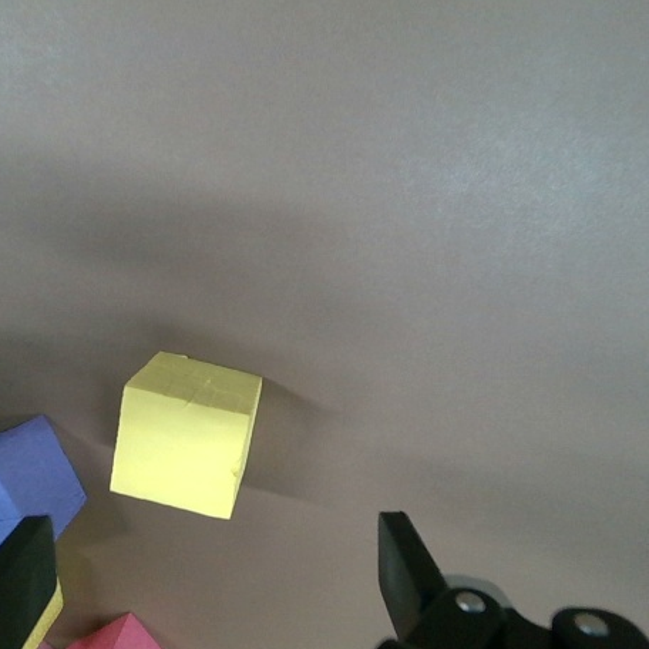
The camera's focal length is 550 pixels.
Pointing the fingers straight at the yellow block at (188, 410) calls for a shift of 1.9 cm to the left and 0.5 cm up.
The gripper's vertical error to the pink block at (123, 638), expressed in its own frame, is 16.3 cm down.
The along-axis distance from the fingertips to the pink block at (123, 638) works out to 16.7 cm.
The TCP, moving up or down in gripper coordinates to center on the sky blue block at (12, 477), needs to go 4.1 cm down.
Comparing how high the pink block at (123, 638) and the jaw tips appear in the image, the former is lower.
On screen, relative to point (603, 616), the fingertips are higher.
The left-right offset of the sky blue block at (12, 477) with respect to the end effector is 11.9 cm to the left.
